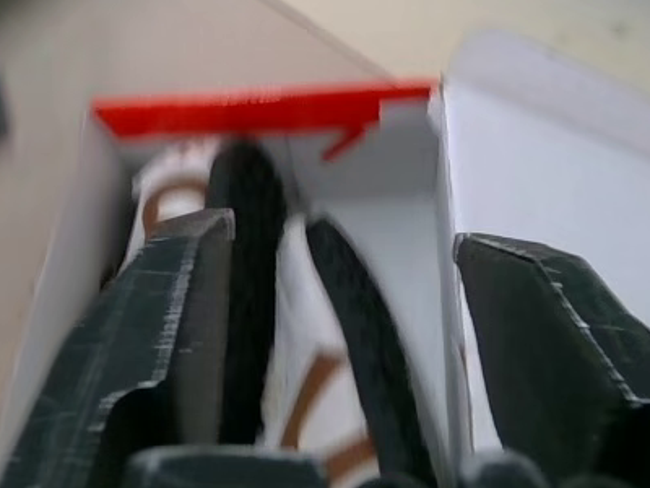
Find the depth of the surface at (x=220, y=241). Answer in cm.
8.8cm

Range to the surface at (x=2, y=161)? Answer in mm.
349mm

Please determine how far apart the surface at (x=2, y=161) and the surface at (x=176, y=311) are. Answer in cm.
33.2cm

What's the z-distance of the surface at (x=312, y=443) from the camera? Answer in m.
0.204m

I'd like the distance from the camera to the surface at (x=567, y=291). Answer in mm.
74mm

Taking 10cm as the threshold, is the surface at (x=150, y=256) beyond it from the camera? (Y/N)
N

